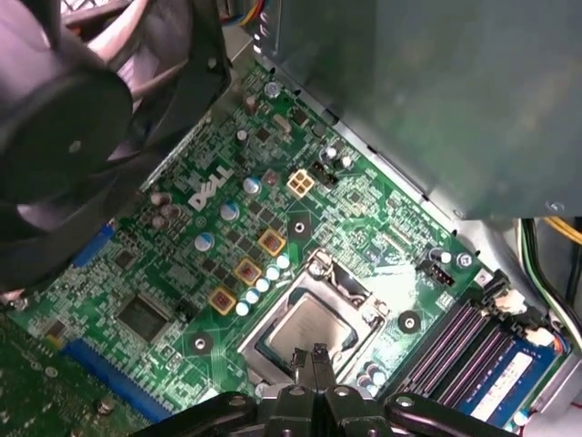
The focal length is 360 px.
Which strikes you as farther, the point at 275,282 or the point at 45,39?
the point at 275,282

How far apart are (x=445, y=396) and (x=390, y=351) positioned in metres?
0.033

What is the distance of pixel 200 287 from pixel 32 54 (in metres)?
0.129

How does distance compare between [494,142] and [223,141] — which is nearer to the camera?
[494,142]

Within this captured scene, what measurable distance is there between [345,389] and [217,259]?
9.1cm

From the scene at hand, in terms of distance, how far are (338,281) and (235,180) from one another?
0.236 ft

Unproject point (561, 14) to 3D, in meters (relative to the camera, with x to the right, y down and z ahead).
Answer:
(0.055, -0.042, 0.072)

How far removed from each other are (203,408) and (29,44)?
0.091 m

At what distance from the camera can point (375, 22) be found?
0.111 meters

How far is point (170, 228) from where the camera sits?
177 millimetres

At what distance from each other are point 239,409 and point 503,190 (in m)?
0.122

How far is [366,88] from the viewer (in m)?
0.147

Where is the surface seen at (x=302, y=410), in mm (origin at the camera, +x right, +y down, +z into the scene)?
(3, 49, 94)

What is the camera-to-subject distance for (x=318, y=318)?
0.580 ft

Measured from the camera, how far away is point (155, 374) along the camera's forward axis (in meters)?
0.174

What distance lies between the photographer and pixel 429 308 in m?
0.187

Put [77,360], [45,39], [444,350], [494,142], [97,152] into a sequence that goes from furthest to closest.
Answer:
[444,350] > [77,360] > [494,142] > [97,152] > [45,39]

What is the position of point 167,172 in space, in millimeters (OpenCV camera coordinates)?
(-61, -25, 177)

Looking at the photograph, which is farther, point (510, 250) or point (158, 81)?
point (510, 250)

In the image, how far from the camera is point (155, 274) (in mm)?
176

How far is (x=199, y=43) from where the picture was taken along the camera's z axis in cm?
10.3

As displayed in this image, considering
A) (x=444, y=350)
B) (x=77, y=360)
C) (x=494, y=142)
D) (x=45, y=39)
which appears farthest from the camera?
(x=444, y=350)

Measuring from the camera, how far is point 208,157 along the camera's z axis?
17.9cm
